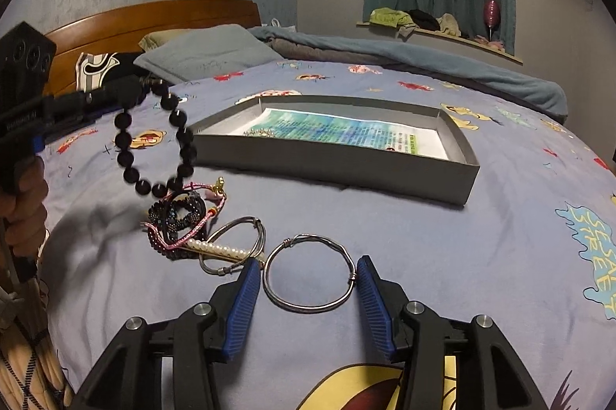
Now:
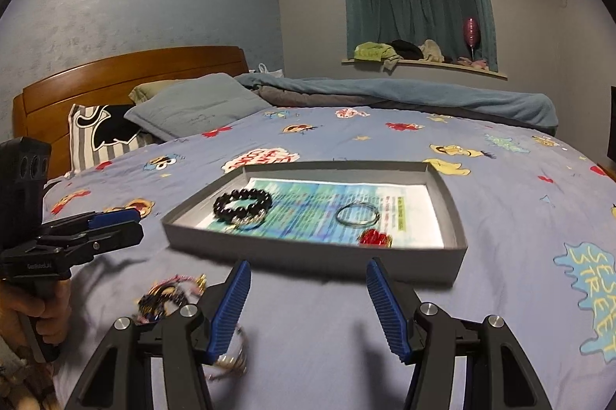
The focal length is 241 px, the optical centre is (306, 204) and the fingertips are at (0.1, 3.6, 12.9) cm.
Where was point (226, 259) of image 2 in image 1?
[244, 169]
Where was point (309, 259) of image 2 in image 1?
[330, 162]
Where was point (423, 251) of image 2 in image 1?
[439, 162]
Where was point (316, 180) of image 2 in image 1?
[331, 114]
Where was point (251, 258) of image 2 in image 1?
[269, 166]
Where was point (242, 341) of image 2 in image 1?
[260, 233]
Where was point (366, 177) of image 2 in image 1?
[380, 115]
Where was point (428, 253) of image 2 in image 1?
[443, 166]
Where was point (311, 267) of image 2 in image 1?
[330, 174]
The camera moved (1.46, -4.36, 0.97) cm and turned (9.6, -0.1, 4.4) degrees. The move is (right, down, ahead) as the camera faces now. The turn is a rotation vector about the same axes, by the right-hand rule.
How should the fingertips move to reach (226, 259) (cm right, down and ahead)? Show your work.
Same point in image 1: (244, 169)
Lens distortion: too large to triangulate
Depth ≈ 21.1 cm
Right of the camera ≈ -7.5 cm
Down from the camera ≈ 5.1 cm
Offset = (right, down, depth) - fingertips = (-7.5, 5.1, 21.1) - (0.1, 3.6, 12.9) = (-7.6, 1.5, 8.2) cm
If I closed now, would that point be between the fingertips? no
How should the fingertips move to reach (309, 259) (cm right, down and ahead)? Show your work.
Same point in image 1: (330, 162)
Lens distortion: small
Corrected for the turn = (330, 162) rotated by (-9.6, 0.1, -4.4) degrees = (328, 201)
Parallax in y = 201 - 259 = -58 px
Pixels from centre = 201 - 204 = -3 px
Depth = (focal length * move down - pixels from centre * move ahead) / parallax = (241 * (-4.36) - (-3) * 0.97) / (-58) = (-1050.76 - (-2.91)) / (-58) = -1047.85 / (-58) = 18.1 cm
Right of the camera = (x - centre x) * depth / focal length = (309 - 306) * 18.1 / 241 = 0.2 cm
Down from the camera = (y - centre y) * depth / focal length = (259 - 204) * 18.1 / 241 = 4.1 cm
Offset = (right, down, depth) - fingertips = (0.2, 4.1, 18.1) - (0.1, 3.6, 12.9) = (0.1, 0.5, 5.2) cm
If I closed now, would that point be between the fingertips? no
